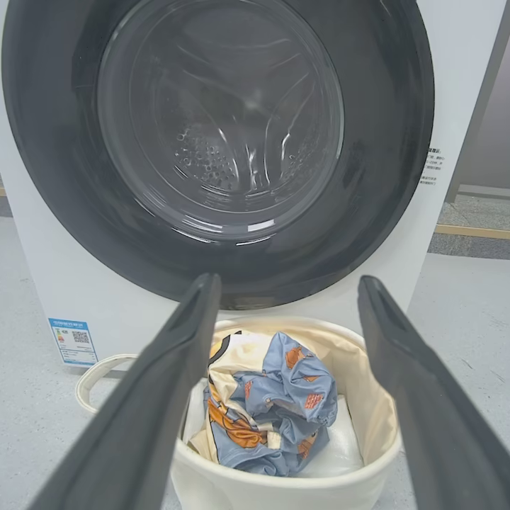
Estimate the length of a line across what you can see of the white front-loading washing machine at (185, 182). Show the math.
Real size ~ 60.1 cm
Edge pixels: (3, 182), (448, 182)
Size in pixels = 448 - 3 = 445 px
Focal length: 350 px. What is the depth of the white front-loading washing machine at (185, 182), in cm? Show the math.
Distance = focal length * real size / size in pixels = 350 * 60.1 / 445 = 47.3 cm
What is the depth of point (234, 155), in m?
0.478
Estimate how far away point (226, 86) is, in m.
0.429
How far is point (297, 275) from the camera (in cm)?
48.5
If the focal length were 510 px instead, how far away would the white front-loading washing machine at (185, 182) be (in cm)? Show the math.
Distance = focal length * real size / size in pixels = 510 * 60.1 / 445 = 68.9 cm
